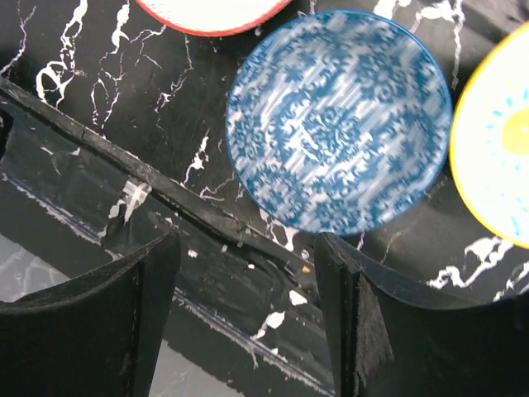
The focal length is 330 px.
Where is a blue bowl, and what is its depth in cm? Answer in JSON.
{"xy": [339, 121], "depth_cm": 21.5}
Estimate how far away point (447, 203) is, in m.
0.227
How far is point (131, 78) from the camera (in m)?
0.243
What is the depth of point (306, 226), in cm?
19.1
